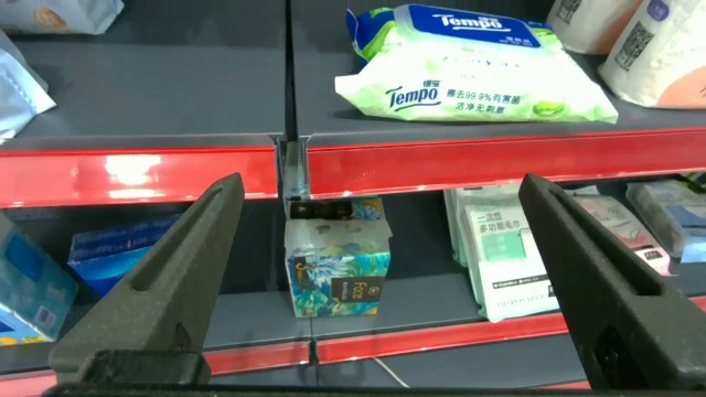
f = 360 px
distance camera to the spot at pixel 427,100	27.4 centimeters.
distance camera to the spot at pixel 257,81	31.1 centimeters.
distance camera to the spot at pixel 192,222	9.7 centimeters.
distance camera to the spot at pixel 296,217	47.7 centimeters.
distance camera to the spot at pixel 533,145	29.3 centimeters.
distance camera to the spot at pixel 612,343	7.8 centimeters.
